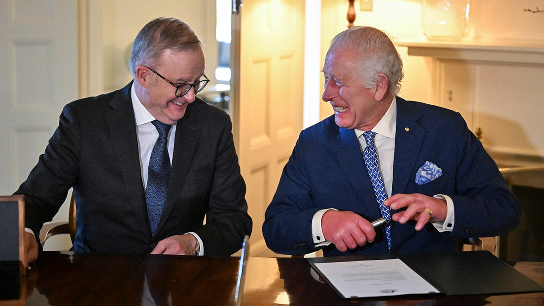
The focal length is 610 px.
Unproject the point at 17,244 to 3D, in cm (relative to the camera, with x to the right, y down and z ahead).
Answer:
(-59, 21, 142)

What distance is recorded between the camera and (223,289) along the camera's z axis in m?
1.37

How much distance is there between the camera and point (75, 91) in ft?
10.4

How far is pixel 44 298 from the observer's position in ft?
4.33

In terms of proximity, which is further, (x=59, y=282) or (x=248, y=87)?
(x=248, y=87)

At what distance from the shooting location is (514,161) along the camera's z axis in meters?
3.41

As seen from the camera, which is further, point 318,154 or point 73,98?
point 73,98

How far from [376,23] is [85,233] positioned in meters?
2.49

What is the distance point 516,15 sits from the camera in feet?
10.8

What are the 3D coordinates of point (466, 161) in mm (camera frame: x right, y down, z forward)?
(636, 28, 2000)

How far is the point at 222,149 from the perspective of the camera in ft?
6.87

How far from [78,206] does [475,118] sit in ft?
7.85

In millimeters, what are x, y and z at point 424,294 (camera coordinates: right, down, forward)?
(331, 306, 1327)

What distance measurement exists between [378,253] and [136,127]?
88 cm

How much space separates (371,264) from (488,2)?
2371 mm

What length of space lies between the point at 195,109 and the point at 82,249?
1.98 ft

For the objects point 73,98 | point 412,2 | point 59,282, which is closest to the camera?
point 59,282

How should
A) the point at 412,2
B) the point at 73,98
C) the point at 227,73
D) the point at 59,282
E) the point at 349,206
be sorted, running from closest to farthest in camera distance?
the point at 59,282
the point at 349,206
the point at 73,98
the point at 412,2
the point at 227,73

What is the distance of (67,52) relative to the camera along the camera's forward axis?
10.4ft

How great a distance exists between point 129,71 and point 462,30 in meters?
1.88

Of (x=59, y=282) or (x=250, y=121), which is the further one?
(x=250, y=121)

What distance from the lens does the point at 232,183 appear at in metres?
2.08

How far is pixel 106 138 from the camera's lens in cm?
197
